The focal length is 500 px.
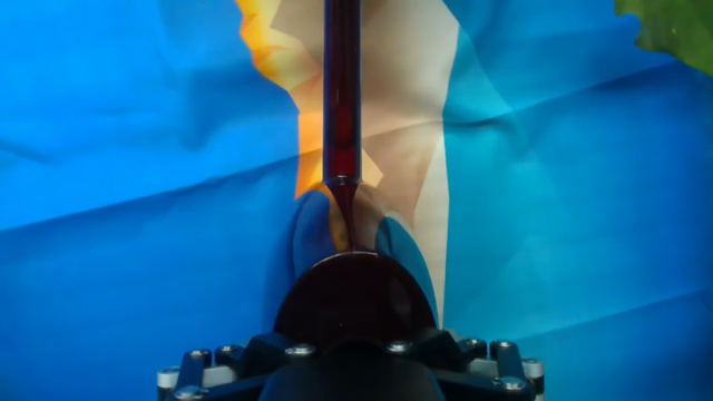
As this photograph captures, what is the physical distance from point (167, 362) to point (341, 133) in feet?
1.139

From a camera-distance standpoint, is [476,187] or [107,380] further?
[107,380]

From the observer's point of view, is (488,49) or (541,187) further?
(541,187)

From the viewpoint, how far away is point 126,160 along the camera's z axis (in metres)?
0.406

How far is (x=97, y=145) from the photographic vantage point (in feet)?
1.315

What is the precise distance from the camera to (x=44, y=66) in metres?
0.380

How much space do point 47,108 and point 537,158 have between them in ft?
1.285

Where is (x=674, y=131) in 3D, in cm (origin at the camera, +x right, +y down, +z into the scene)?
(25.9, -5.3, 41.6)

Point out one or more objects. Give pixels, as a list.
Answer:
- thin red spout [341, 90]

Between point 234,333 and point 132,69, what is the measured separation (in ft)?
0.794

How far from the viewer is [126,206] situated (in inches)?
16.46

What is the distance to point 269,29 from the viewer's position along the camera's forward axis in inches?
14.69

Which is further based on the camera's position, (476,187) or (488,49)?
(476,187)

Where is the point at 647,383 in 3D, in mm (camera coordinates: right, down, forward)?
(288, 188, 506)

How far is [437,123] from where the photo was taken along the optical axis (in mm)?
404

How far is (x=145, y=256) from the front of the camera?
434 mm

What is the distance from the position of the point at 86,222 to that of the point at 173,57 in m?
0.159

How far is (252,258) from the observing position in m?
0.438
